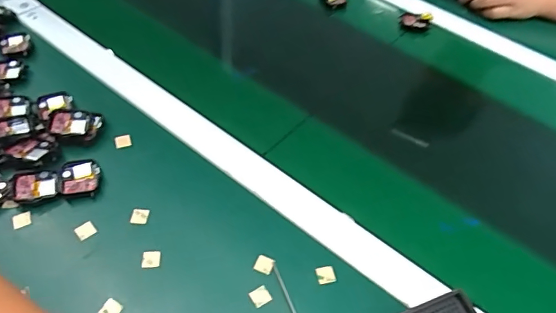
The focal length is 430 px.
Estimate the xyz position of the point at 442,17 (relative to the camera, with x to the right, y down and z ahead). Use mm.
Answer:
(271, -228, 710)

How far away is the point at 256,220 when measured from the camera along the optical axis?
1.435 feet

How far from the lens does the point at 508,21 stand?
730 mm

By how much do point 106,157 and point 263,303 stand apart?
9.27 inches

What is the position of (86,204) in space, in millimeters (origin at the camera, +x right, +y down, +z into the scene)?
(-194, 49, 436)

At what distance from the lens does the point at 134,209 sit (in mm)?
435

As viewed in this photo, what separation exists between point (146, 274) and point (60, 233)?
9.6 cm

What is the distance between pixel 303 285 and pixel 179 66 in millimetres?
699

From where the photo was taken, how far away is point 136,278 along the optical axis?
394 mm

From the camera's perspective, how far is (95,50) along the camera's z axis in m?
0.59

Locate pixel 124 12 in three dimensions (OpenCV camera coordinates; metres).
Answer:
(-0.314, -0.296, 0.884)

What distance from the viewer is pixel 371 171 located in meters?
0.51

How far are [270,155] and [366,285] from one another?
180 mm

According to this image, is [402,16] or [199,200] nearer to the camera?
[199,200]

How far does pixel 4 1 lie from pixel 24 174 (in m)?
0.35

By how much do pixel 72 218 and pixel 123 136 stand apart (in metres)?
0.11

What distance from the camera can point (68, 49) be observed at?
59.8cm

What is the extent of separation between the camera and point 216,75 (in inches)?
37.30

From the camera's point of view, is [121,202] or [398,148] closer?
[121,202]

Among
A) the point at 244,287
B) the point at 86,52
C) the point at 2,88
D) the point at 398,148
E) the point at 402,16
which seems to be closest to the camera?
the point at 244,287

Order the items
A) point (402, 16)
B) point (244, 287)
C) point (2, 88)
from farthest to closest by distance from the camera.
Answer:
point (402, 16) → point (2, 88) → point (244, 287)

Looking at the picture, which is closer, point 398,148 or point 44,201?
point 44,201

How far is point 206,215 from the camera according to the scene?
43.6 cm
